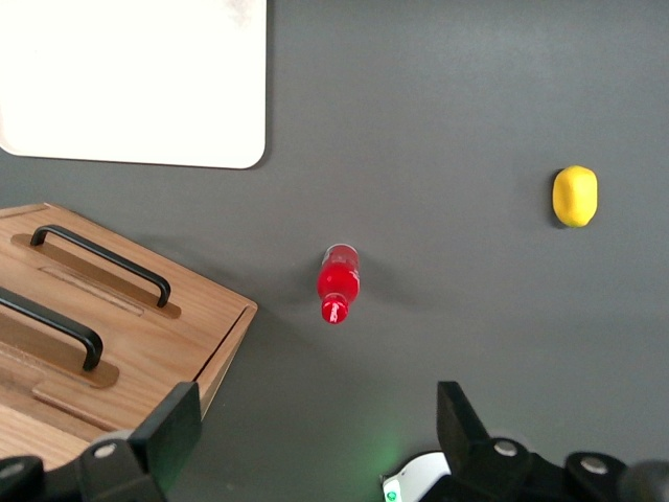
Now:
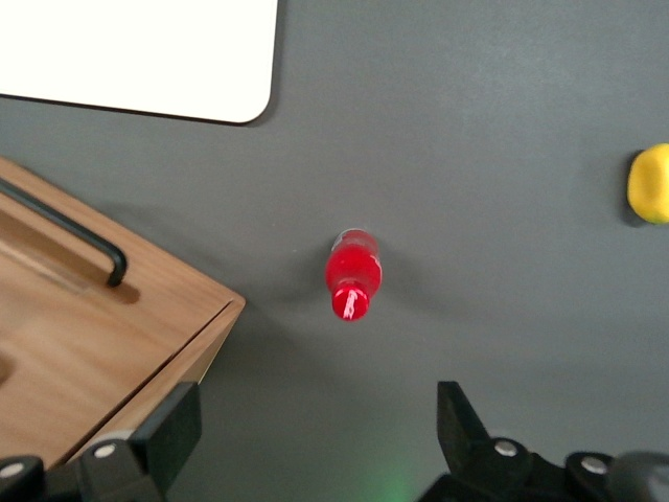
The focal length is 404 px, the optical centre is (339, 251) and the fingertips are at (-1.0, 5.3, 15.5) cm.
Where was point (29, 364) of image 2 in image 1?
[127, 368]
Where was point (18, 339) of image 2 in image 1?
[115, 353]
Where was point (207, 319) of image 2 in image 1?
[231, 324]
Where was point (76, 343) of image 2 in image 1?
[150, 351]
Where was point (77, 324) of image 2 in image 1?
[146, 338]
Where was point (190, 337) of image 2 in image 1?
[221, 339]
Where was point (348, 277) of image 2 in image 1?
[332, 292]
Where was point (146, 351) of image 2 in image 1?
[194, 353]
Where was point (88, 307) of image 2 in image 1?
[150, 325]
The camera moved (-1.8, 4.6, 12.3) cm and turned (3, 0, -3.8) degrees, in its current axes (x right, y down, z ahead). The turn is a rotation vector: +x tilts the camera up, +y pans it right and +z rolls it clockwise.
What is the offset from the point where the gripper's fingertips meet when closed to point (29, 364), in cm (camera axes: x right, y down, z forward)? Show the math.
In image 1: (127, 368)
Lens distortion: small
With the camera's turn undone = (127, 368) rotated by (-3, 0, 3.8) degrees = (116, 377)
Disparity in x = 116 - 29 = 87 px
Pixels from centre = 116 - 339 = -223 px
Depth = (focal length · move right - pixels from centre · move ahead) / disparity = (404 · (-1.8) - (-223) · 12.3) / 87 = (-727.2 - (-2742.9)) / 87 = 2015.7 / 87 = 23.2 cm
Right of the camera ≈ -18.0 cm
Down from the camera ≈ 6.6 cm
From the fingertips = (right, down, depth) - fingertips = (-18.0, 6.6, 23.2) - (-1.0, 5.3, 15.5) = (-17.0, 1.3, 7.7) cm
Between the fingers? no
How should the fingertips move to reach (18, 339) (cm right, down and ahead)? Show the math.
In image 1: (115, 353)
Lens distortion: small
With the camera's turn undone = (115, 353) rotated by (-3, 0, 3.8) degrees = (105, 360)
Disparity in x = 105 - 18 = 87 px
Pixels from centre = 105 - 339 = -234 px
Depth = (focal length · move right - pixels from centre · move ahead) / disparity = (404 · (-1.8) - (-234) · 12.3) / 87 = (-727.2 - (-2878.2)) / 87 = 2151 / 87 = 24.7 cm
Right of the camera ≈ -19.9 cm
Down from the camera ≈ 5.5 cm
From the fingertips = (right, down, depth) - fingertips = (-19.9, 5.5, 24.7) - (-1.0, 5.3, 15.5) = (-18.9, 0.2, 9.2) cm
Between the fingers? no
